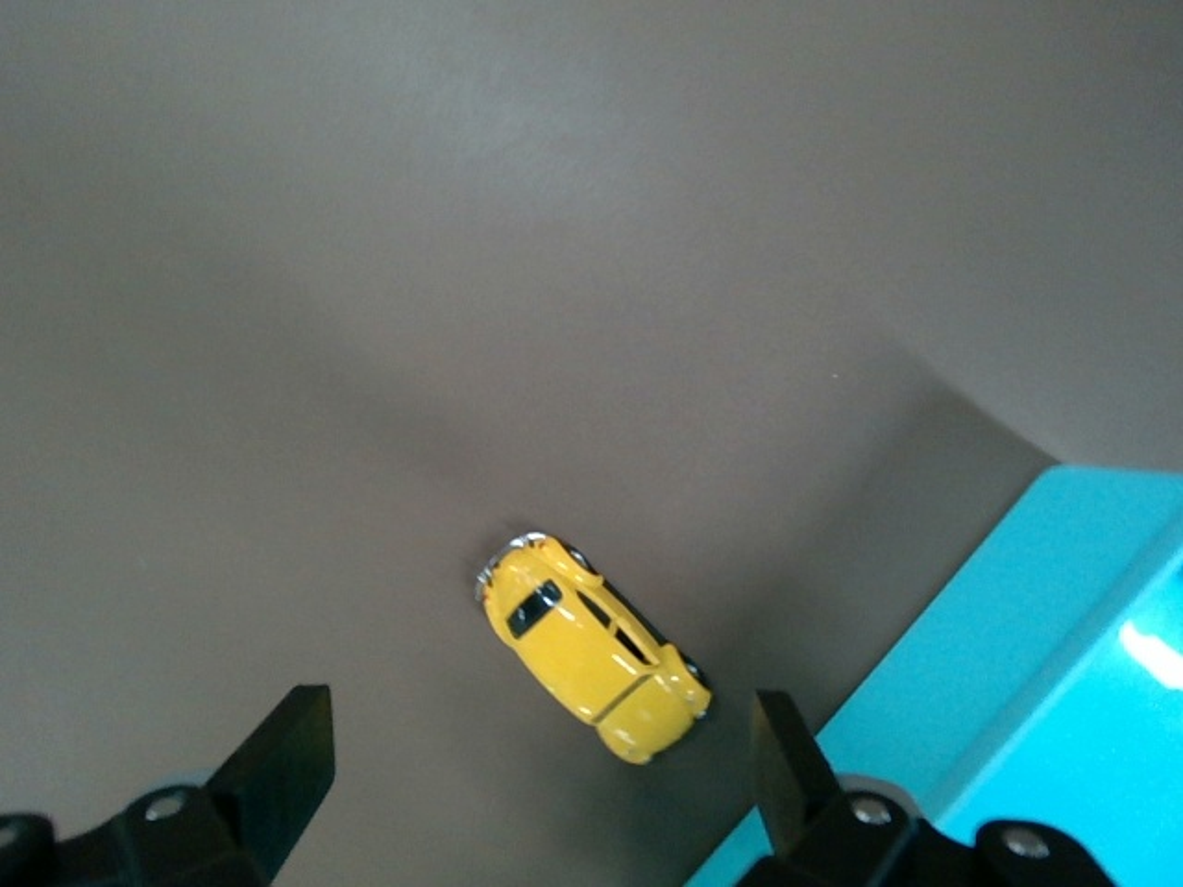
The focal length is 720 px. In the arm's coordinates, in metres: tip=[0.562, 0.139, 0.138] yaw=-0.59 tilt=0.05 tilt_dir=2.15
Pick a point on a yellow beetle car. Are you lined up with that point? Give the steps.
Yellow beetle car: at (588, 647)
Spot straight below the gripper: (582, 561)
Offset right in the picture: about 0.003 m
Offset up in the picture: about -0.031 m
Picture right, in the arm's axes = (cos(yaw), sin(yaw)) = (cos(-0.59), sin(-0.59)) = (0.831, -0.556)
Picture up, in the arm's axes = (-sin(yaw), cos(yaw)) = (0.556, 0.831)
Move = offset right * picture right + offset up * picture up = 0.003 * (0.831, -0.556) + (-0.031) * (0.556, 0.831) = (-0.015, -0.027) m
New position = tip + move = (0.562, 0.139) + (-0.015, -0.027) = (0.547, 0.112) m
Distance to move = sqrt((-0.015)^2 + (-0.027)^2) = 0.031 m
Lined up (within 0.02 m)? 0.031 >= 0.02, so no
